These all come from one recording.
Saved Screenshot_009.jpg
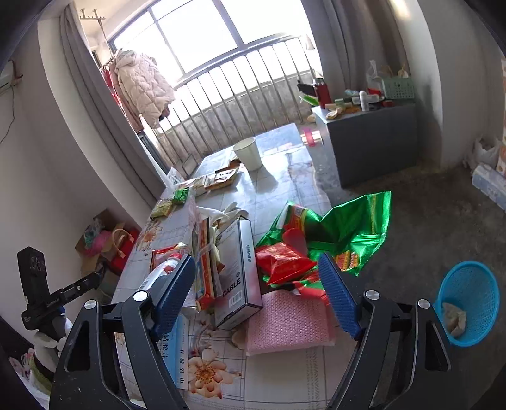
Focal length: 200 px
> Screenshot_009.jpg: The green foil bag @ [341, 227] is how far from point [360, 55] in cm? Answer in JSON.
{"answer_cm": 116.3}
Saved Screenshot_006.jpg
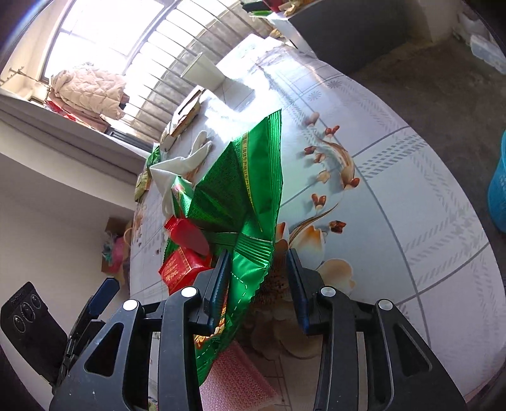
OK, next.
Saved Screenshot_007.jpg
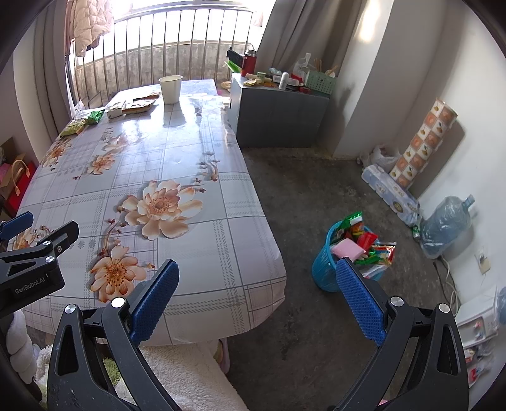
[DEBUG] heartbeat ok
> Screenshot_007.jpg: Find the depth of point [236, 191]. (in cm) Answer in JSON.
{"answer_cm": 31.1}
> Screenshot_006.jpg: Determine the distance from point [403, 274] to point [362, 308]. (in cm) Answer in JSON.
{"answer_cm": 2.9}
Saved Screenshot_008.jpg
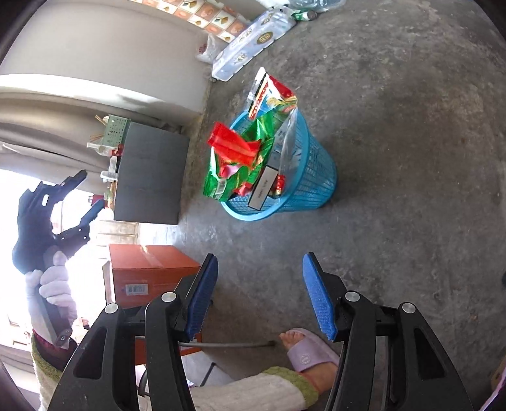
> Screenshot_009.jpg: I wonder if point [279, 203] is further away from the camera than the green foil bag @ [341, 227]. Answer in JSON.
{"answer": true}
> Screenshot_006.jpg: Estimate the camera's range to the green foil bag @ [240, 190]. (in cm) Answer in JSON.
{"answer_cm": 11.4}
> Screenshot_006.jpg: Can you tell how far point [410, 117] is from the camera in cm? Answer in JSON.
{"answer_cm": 9.0}
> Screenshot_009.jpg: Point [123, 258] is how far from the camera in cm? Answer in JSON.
{"answer_cm": 108.9}
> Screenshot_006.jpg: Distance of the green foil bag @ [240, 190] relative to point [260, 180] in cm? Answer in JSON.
{"answer_cm": 1.6}
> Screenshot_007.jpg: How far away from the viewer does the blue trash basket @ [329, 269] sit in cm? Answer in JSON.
{"answer_cm": 60.4}
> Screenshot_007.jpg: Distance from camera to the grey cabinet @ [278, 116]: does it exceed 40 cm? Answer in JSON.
{"answer": true}
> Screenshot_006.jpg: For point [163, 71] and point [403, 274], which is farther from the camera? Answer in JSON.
{"answer": "point [163, 71]"}
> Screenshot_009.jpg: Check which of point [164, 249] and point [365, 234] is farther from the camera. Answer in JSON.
{"answer": "point [164, 249]"}
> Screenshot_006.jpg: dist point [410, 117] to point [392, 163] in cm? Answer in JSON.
{"answer_cm": 4.1}
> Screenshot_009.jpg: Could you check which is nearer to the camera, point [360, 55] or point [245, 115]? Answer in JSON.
{"answer": "point [360, 55]"}
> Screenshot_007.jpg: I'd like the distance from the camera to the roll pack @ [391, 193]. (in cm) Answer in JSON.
{"answer_cm": 107.3}
